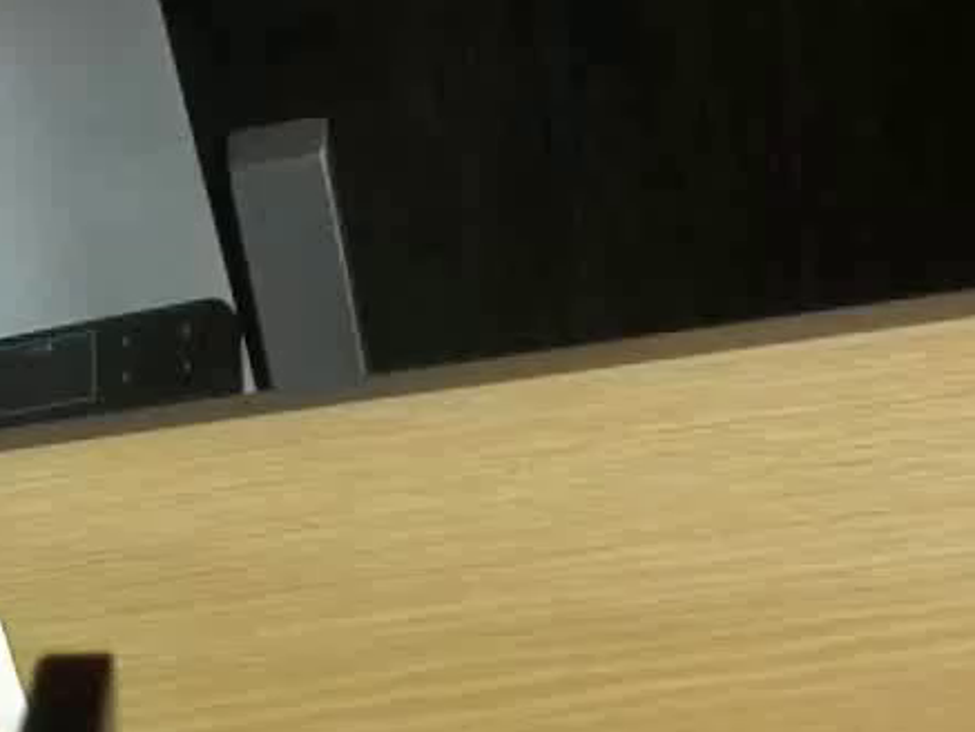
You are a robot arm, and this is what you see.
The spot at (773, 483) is 0.0 inches above the table.
